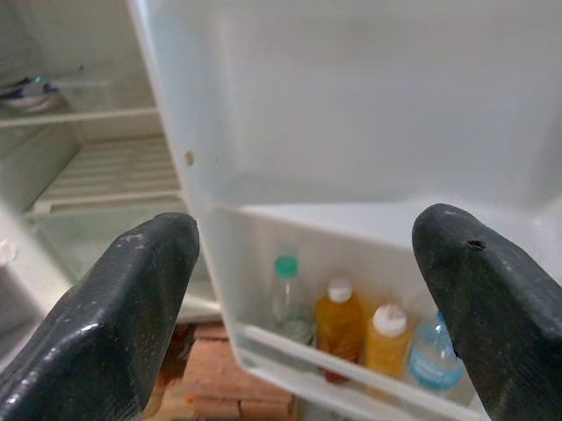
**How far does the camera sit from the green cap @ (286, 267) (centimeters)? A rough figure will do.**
48 cm.

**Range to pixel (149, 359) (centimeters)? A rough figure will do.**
7 cm.

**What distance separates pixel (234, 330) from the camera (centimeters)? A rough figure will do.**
53 cm.

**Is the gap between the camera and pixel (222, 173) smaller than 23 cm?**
No.

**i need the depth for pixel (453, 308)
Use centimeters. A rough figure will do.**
8 cm.

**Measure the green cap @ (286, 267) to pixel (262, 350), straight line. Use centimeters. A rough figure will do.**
16 cm.

